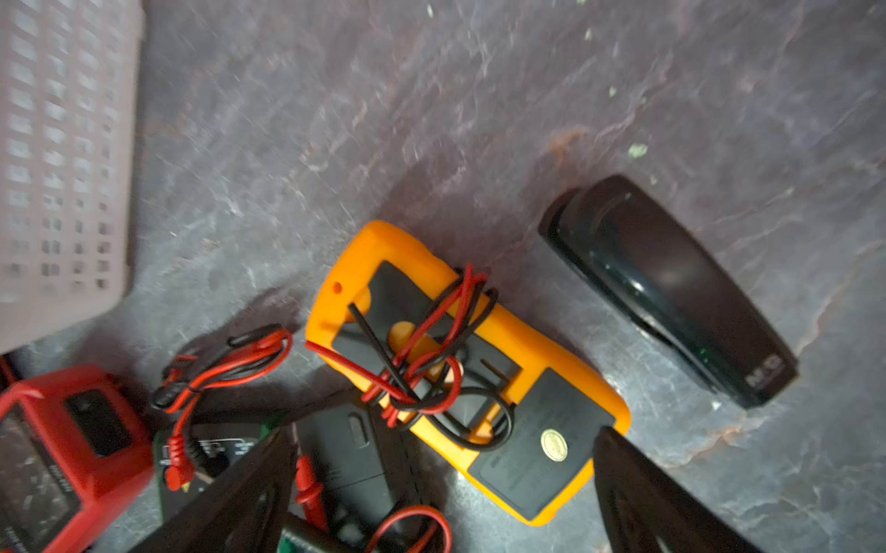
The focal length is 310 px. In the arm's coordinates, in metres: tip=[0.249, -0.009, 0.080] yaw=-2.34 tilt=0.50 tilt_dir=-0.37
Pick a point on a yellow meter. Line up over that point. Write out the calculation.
Yellow meter: pixel (461, 364)
Spot straight below the gripper: (452, 412)
Gap right in the picture ~ 0.002 m
Gap up in the picture ~ 0.014 m
Picture right, in the arm's axes = (cos(yaw), sin(yaw)) = (cos(-2.34), sin(-2.34)) = (-0.696, -0.718)
Picture up, in the arm's axes = (-sin(yaw), cos(yaw)) = (0.718, -0.696)
Move = gap right * picture right + gap up * picture up = 0.002 * (-0.696, -0.718) + 0.014 * (0.718, -0.696) = (0.009, -0.011) m
Target = tip + move = (0.249, -0.009) + (0.009, -0.011) = (0.258, -0.020) m
Length of the move = sqrt(0.009**2 + (-0.011)**2) = 0.014 m
Lined up already (within 0.02 m)? 0.014 < 0.02, so yes
